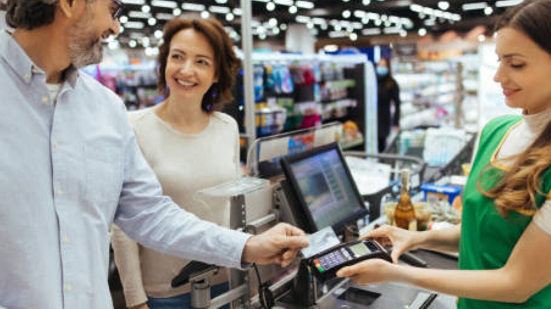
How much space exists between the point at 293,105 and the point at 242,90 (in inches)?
70.5

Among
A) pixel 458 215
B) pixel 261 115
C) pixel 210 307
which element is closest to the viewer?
pixel 210 307

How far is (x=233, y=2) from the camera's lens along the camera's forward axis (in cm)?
1571

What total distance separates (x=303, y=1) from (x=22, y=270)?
15.7 meters

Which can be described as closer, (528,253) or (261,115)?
(528,253)

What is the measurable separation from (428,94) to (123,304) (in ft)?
31.9

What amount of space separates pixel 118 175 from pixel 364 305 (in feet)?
3.14

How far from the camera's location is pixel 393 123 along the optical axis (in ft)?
27.8

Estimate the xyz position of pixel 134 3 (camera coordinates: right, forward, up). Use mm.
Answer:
(-4292, 14656, 4589)

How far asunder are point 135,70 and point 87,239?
5.89 m

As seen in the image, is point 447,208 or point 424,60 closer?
point 447,208

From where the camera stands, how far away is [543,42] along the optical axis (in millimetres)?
1166

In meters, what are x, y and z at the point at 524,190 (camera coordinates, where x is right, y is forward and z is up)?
(0.58, 1.16, -0.08)

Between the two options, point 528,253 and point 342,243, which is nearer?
point 528,253

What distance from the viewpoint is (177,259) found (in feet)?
5.95

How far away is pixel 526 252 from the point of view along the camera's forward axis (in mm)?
1146

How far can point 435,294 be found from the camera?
1.80 m

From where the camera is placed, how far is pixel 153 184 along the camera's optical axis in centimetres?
146

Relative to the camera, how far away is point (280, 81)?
537 centimetres

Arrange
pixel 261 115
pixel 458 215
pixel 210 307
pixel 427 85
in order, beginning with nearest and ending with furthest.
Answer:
pixel 210 307 → pixel 458 215 → pixel 261 115 → pixel 427 85

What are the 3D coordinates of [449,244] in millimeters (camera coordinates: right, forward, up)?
(569, 1631, -293)

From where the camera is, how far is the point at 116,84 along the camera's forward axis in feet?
21.1

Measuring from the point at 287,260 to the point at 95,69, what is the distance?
12.0 feet
